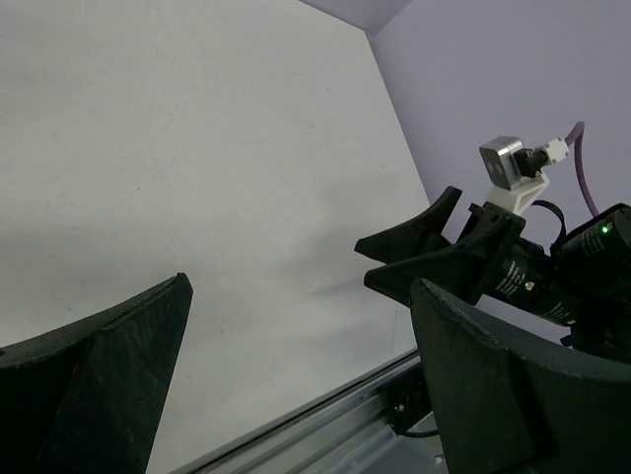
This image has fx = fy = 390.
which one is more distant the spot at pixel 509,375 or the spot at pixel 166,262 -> the spot at pixel 166,262
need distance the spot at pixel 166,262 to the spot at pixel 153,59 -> 26.9 cm
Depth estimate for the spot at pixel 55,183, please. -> 36.5 cm
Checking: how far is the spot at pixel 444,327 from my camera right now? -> 11.1 cm
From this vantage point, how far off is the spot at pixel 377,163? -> 74.9 cm
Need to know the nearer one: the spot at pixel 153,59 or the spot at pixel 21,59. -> the spot at pixel 21,59
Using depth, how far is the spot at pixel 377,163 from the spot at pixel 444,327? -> 66.7 cm
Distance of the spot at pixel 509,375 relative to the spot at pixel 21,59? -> 49.8 cm
